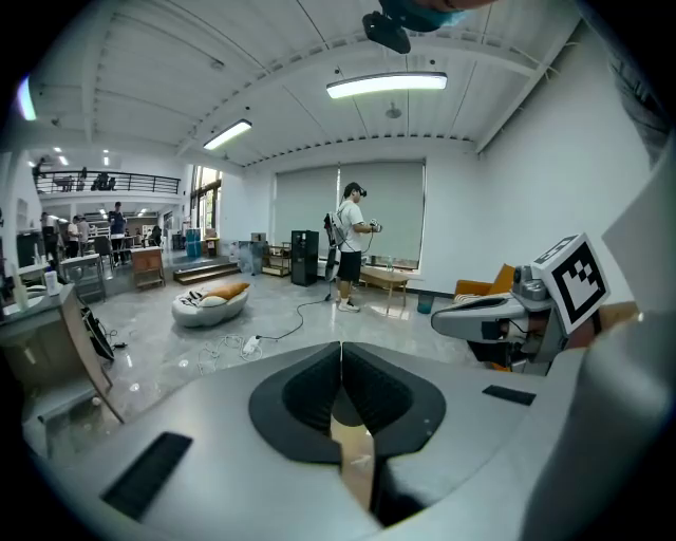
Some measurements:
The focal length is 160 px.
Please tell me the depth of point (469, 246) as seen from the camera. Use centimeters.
238.3 cm
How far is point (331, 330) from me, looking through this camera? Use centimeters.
161.6 cm
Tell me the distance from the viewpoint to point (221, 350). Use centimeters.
110.0 cm
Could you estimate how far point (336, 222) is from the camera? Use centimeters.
189.5 cm
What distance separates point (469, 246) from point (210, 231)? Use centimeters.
713.0 cm
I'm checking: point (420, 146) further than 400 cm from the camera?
no
